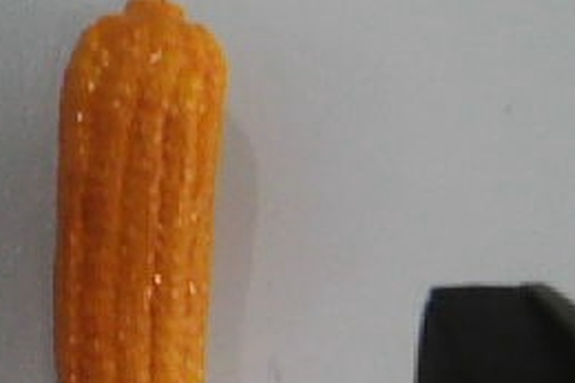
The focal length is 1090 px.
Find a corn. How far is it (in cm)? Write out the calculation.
Location: (147, 76)
Edges: (55, 261), (208, 272)
Apparent size = √((208 − 55)² + (272 − 261)²) = 153 px
Physical size ≈ 4.0 cm
Depth = focal length × physical size ÷ apparent size = 1090 × 4.0 ÷ 153 = 28.5 cm
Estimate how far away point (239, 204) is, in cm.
32.2
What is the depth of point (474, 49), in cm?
33.3
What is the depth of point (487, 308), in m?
0.106
